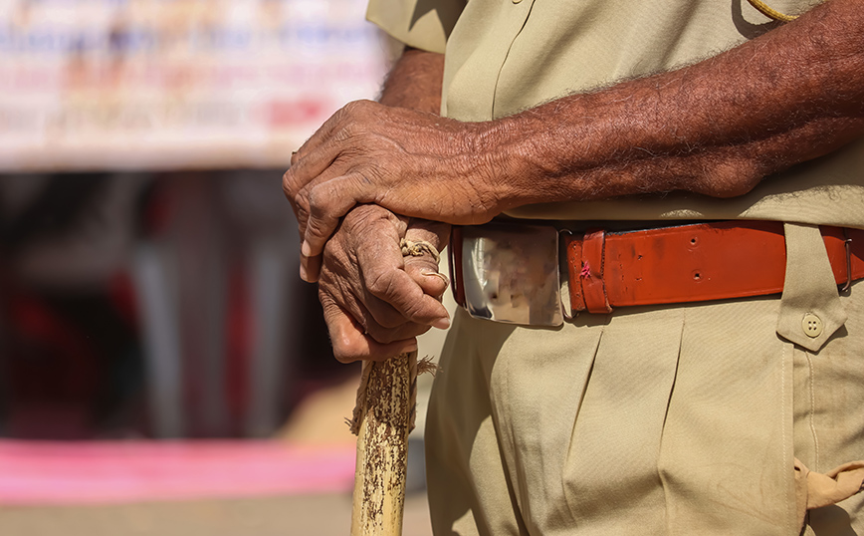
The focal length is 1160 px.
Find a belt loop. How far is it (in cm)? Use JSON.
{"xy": [594, 272], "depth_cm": 60.2}
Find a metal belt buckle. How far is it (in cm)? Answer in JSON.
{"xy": [508, 273], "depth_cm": 62.9}
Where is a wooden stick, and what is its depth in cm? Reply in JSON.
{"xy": [383, 449], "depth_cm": 62.5}
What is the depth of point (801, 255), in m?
0.57
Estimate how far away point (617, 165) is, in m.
0.58
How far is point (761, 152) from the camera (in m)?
0.56
